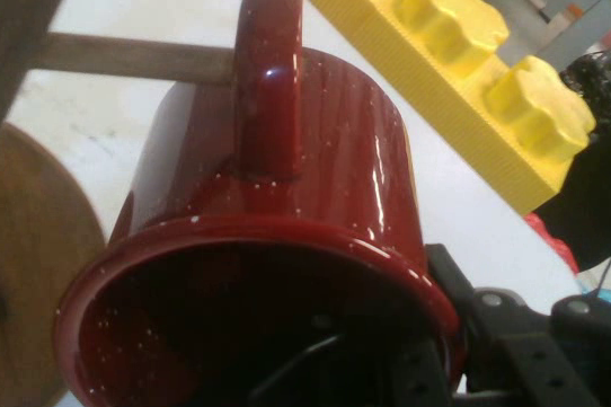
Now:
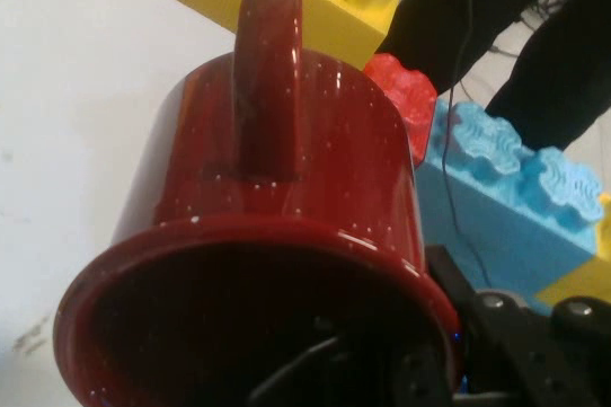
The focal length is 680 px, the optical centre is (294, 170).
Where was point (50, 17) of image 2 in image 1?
hidden
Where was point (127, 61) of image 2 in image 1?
hidden
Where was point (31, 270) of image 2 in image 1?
hidden
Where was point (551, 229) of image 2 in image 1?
out of view
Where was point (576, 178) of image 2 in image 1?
out of view
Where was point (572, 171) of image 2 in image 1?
out of view
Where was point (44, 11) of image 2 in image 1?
hidden
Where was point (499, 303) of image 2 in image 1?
on the gripper
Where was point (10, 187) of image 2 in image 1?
hidden
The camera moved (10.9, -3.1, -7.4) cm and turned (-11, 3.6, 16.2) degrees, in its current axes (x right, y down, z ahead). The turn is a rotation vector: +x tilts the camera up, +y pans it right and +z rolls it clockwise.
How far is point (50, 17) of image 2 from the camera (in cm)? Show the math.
Same point in image 1: hidden, so can't triangulate
Depth by eye ~ 50.3 cm
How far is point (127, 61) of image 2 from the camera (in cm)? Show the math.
Same point in image 1: hidden, so can't triangulate
Depth by eye ~ 51.0 cm
